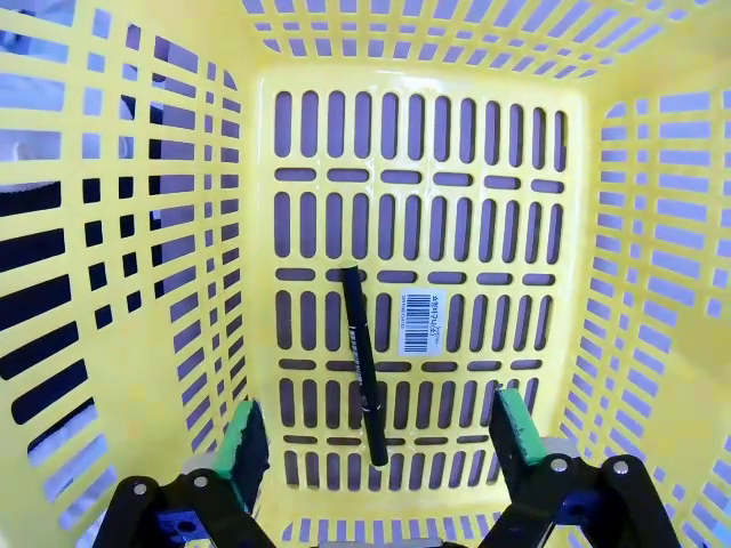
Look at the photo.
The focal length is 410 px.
How far does the camera sit from the white barcode label at (418, 324)? Answer: About 22.8 centimeters.
Which is closest to the camera between the pen at (362, 363) and the spot at (667, 138)? Answer: I'd say the spot at (667, 138).
The spot at (232, 167) or the spot at (112, 123), which one's closer? Answer: It looks like the spot at (112, 123) is nearer.
Of the spot at (721, 263) and the spot at (284, 383), which is a longer way from the camera? Answer: the spot at (284, 383)
The spot at (225, 316) is how far from the camera? Answer: About 19.1 centimeters.
Where along the depth axis is the spot at (567, 429), counting from the camera? Answer: The camera is 22.7 centimeters from the spot at (567, 429).
Compute the norm of the vector from the white barcode label at (418, 324) to the pen at (362, 363). Answer: Best guess: 3.8 centimeters.
